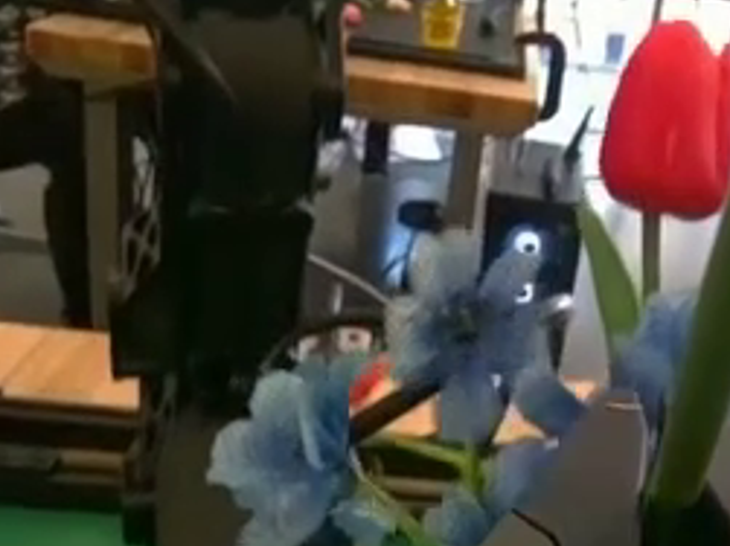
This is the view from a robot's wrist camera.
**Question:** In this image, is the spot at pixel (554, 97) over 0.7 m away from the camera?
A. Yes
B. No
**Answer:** A

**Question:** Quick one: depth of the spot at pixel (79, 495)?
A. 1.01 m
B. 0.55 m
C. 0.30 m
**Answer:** B

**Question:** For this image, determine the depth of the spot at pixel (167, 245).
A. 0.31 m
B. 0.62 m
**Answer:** A

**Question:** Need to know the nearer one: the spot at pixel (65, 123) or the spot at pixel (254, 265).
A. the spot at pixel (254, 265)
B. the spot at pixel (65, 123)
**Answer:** A

